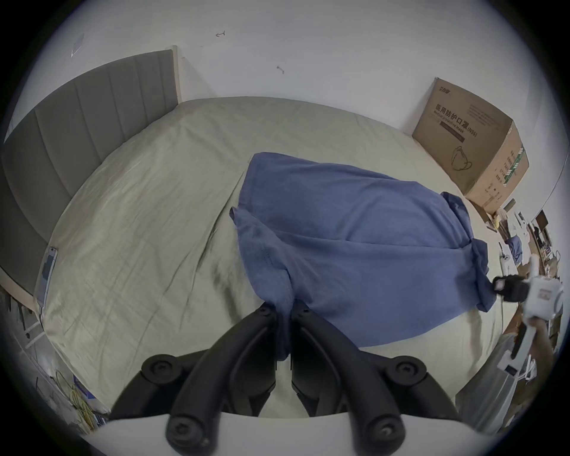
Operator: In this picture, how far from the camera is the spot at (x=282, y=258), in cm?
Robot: Somewhere near 12 cm.
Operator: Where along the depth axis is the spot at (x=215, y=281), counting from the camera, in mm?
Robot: 182 mm, roughly.
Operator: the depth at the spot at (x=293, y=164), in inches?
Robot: About 13 in from the camera.
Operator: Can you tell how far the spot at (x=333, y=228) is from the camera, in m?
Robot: Around 0.25 m.
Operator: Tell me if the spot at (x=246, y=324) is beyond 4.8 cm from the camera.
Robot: yes
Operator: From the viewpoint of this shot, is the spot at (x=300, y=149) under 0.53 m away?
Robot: yes
